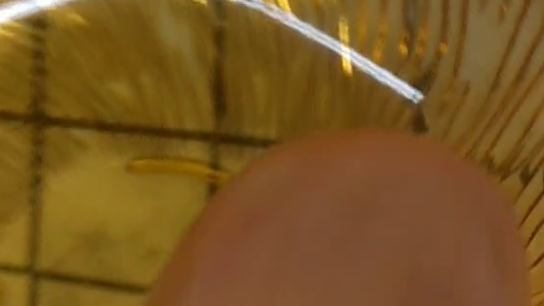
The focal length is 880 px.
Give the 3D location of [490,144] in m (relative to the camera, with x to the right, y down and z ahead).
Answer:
(0.044, -0.002, 0.179)

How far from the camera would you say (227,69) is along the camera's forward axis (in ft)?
0.643

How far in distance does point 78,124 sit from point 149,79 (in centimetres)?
2.3

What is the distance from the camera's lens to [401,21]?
0.603 ft

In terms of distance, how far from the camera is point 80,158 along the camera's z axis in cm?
21.3

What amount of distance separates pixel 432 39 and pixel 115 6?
7.0 centimetres

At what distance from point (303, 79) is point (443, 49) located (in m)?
0.031

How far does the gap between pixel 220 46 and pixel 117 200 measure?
1.83 inches

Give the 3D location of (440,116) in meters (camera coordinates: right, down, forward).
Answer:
(0.035, -0.008, 0.182)

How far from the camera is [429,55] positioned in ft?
0.598

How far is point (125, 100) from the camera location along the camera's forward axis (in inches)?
8.12

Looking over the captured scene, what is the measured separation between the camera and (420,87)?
0.183 meters

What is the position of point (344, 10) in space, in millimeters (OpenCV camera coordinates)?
(15, -30, 186)

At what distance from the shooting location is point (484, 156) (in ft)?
0.590

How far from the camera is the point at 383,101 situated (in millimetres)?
186

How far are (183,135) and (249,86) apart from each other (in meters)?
0.021

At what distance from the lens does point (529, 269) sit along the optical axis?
7.20 inches

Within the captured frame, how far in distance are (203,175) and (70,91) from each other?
3.8cm
